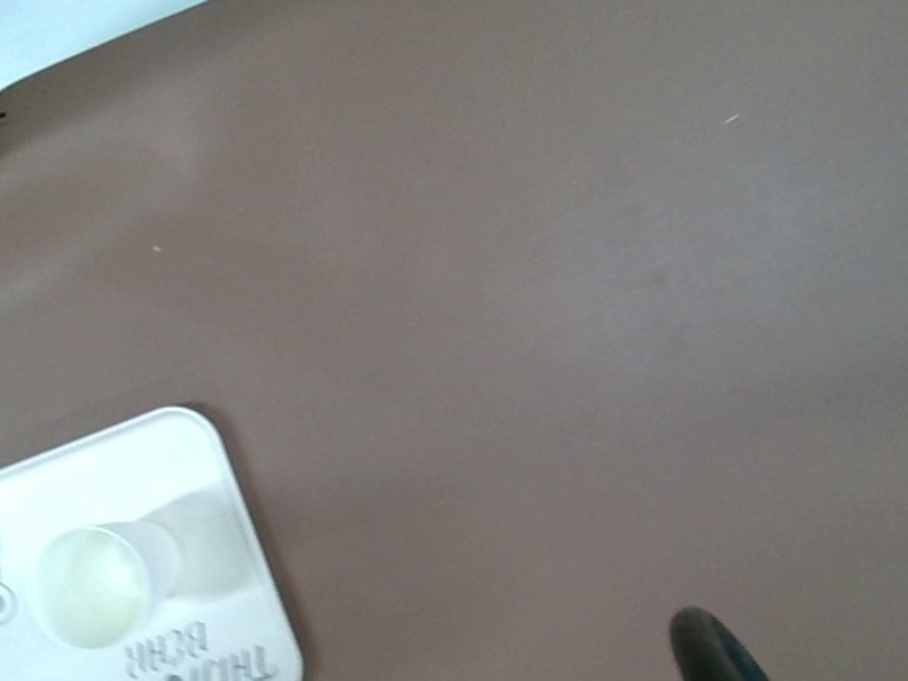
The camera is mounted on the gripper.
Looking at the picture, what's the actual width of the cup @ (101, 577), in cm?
approximately 9.7 centimetres
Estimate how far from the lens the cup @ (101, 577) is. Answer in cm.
approximately 51.4 centimetres
